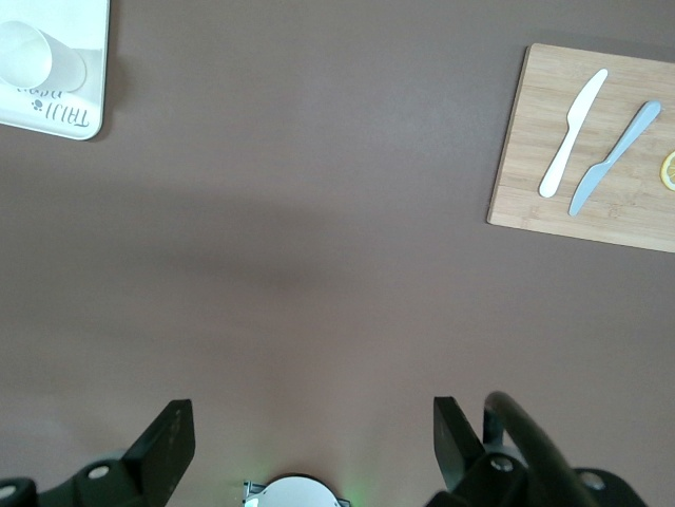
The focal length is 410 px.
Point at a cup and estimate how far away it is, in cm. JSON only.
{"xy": [36, 60], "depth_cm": 51.8}
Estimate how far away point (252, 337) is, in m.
0.643
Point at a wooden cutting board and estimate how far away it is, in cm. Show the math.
Pixel: (629, 210)
Endpoints: (580, 237), (607, 54)
Span in pixels = √((607 − 580)² + (237 − 54)²) = 185 px
Real span ≈ 24.0 cm
Depth = focal length × real span / span in pixels = 410 × 24.0 / 185 = 53.2 cm
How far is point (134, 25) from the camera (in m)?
0.546
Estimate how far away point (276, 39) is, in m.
0.544
